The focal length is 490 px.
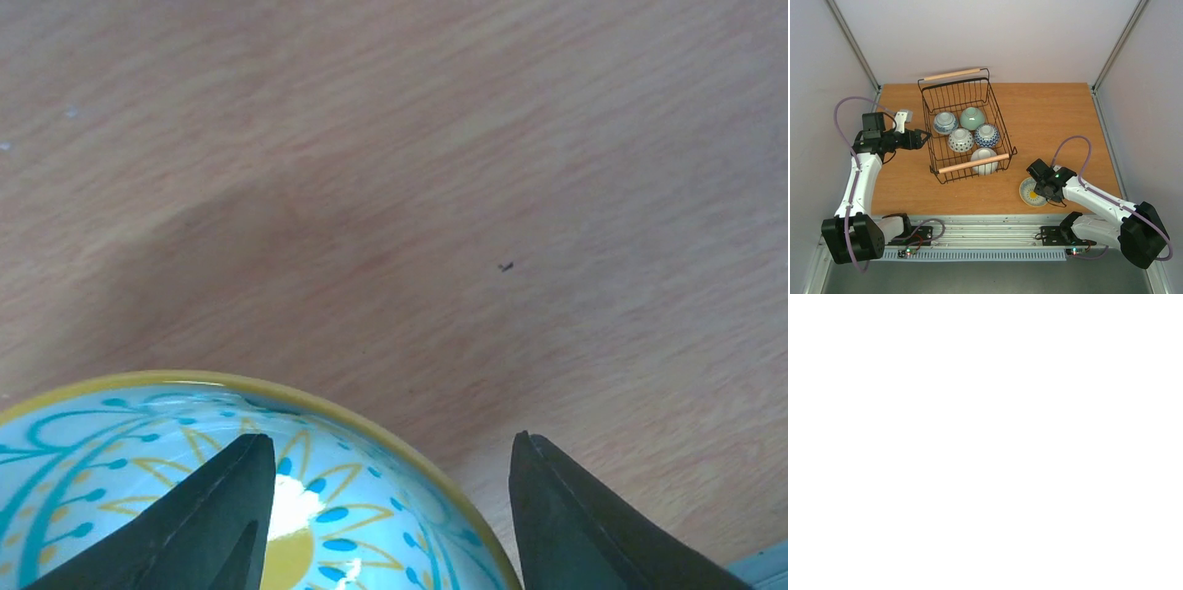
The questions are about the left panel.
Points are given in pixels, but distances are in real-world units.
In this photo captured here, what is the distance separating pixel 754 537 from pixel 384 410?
0.375 ft

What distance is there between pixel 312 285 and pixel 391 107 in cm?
5.1

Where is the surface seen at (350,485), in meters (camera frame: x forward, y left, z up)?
(0.115, 0.010, -0.046)

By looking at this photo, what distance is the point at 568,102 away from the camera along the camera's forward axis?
0.416ft

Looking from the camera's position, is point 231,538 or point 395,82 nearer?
point 231,538

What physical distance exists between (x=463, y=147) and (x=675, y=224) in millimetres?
61

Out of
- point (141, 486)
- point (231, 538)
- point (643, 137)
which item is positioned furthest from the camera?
point (643, 137)

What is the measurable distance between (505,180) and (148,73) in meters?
0.10

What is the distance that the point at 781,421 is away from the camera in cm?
13.6

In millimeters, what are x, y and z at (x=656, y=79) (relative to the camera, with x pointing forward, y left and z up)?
(126, -70, 56)

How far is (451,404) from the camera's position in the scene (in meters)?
0.13

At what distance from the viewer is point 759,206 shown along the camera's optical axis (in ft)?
0.43

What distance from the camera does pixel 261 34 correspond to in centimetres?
12.4

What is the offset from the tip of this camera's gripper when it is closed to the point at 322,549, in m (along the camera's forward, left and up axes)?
(0.028, 0.018, -0.033)

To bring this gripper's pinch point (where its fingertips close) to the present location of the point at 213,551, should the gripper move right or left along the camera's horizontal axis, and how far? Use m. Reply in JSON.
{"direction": "left", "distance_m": 0.025}

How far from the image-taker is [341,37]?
4.91 inches

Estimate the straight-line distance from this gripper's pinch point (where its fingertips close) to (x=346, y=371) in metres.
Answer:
0.04

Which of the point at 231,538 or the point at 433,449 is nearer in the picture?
the point at 231,538

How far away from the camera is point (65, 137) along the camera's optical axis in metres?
0.13

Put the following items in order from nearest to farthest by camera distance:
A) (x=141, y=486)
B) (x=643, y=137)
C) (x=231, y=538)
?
(x=231, y=538)
(x=141, y=486)
(x=643, y=137)

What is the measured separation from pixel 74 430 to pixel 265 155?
7.7 cm

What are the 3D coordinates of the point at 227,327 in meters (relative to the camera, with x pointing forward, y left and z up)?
(0.132, 0.044, -0.010)

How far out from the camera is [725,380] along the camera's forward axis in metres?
0.13

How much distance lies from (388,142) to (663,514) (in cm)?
13.1

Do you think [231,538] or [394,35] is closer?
[231,538]

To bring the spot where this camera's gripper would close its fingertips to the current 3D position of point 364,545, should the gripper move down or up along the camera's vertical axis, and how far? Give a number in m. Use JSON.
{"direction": "down", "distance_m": 0.028}

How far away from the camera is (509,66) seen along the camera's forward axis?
0.413 feet
